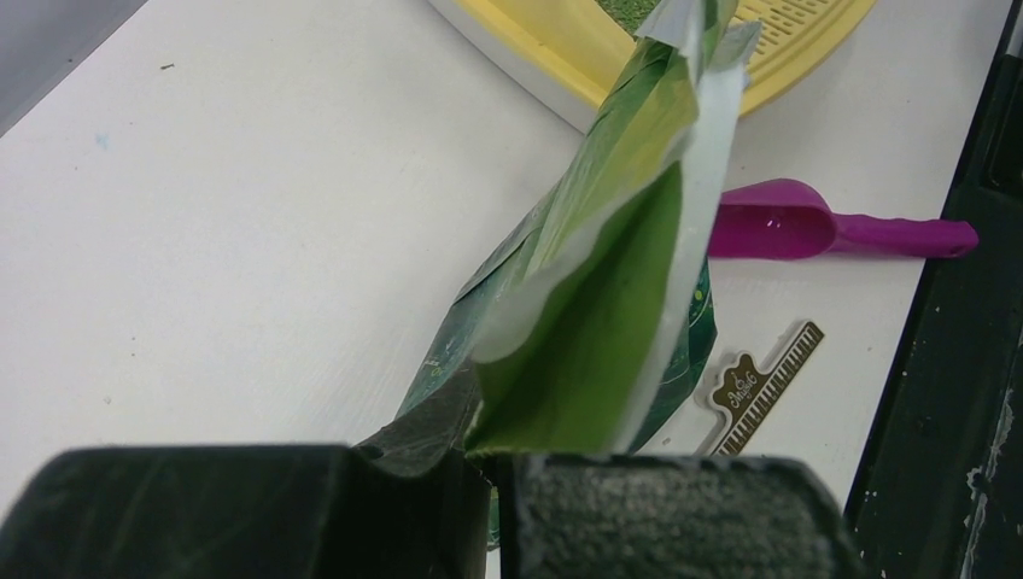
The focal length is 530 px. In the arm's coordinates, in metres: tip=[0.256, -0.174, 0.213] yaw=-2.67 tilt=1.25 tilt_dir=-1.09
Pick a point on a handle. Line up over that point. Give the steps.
Handle: pixel (935, 238)
Going straight down, the gripper lands at: (521, 432)
Gap right in the picture ≈ 0.289 m
Gap up in the picture ≈ 0.130 m
Picture right, in the arm's axes = (cos(yaw), sin(yaw)) = (cos(-2.67), sin(-2.67)) = (-0.891, -0.454)
Picture up, in the arm's axes = (-sin(yaw), cos(yaw)) = (0.454, -0.891)
Move = gap right × picture right + gap up × picture up = 0.289 × (-0.891, -0.454) + 0.130 × (0.454, -0.891) = (-0.198, -0.247) m
Goal = tip + move = (0.256, -0.174) + (-0.198, -0.247) = (0.058, -0.421) m
Length of the move = √((-0.198)² + (-0.247)²) = 0.317 m
Lined up before the move (within 0.02 m)? 0.317 ≥ 0.02, so no
